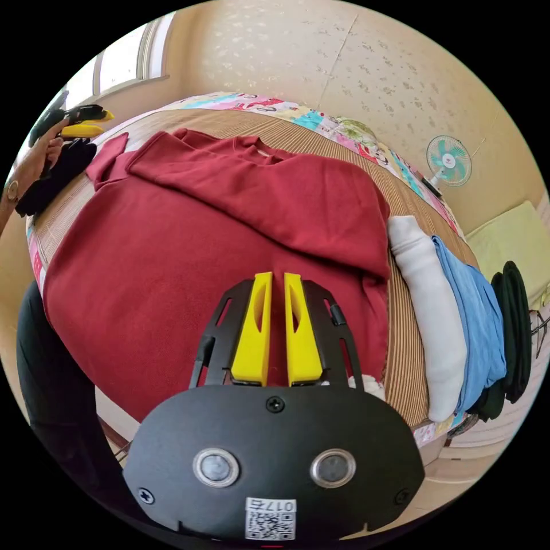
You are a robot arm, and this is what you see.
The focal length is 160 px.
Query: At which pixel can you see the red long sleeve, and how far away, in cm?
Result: (x=172, y=258), 13.1 centimetres
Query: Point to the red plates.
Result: not visible
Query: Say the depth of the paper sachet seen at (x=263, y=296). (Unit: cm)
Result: no paper sachet in view
